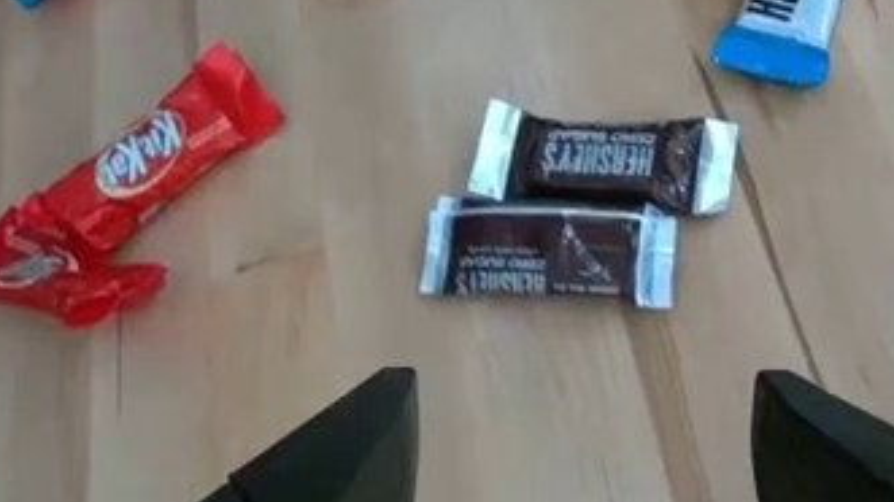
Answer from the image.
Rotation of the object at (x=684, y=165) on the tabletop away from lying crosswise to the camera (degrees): 15
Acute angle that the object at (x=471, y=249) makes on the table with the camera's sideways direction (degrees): 12
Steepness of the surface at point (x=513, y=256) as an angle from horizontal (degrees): 10
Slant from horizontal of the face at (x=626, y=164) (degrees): 2
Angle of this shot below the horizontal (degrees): 59
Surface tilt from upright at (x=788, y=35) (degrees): 76
